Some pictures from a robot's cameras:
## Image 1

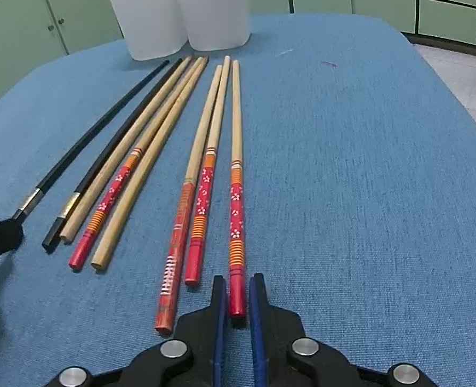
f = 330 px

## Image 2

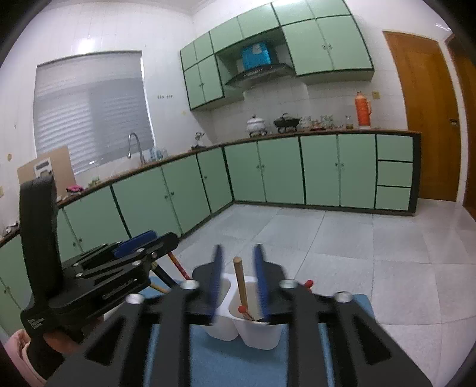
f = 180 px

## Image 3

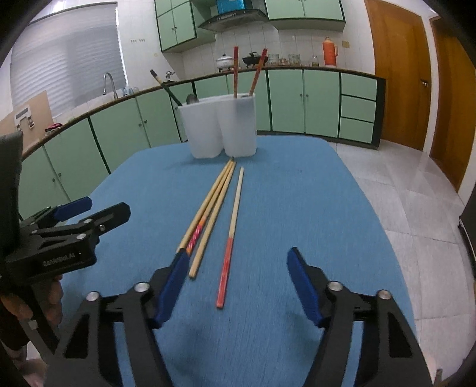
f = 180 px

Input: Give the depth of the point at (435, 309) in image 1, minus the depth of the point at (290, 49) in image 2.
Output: -1176 mm.
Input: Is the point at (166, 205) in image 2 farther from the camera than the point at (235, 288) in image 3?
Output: Yes.
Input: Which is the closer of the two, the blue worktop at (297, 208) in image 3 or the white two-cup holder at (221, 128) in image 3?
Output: The blue worktop.
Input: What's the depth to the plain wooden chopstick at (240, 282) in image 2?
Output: Approx. 159 mm.
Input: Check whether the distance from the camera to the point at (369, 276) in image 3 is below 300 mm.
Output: Yes.
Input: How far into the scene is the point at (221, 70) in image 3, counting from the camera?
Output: Approx. 1847 mm.
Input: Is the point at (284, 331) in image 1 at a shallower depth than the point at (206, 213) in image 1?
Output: Yes.
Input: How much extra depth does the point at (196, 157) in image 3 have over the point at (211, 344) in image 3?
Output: Approx. 278 mm.
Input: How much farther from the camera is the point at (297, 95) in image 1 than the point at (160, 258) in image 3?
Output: 41 mm.
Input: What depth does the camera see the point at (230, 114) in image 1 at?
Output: Approx. 224 mm.
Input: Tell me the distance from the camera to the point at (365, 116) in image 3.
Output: Approx. 1316 mm.
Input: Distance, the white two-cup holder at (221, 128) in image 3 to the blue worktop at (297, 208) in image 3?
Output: Approx. 221 mm.
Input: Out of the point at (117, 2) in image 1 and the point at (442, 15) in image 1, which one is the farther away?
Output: The point at (442, 15) in image 1.
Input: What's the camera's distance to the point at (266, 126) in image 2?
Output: Approx. 2273 mm.
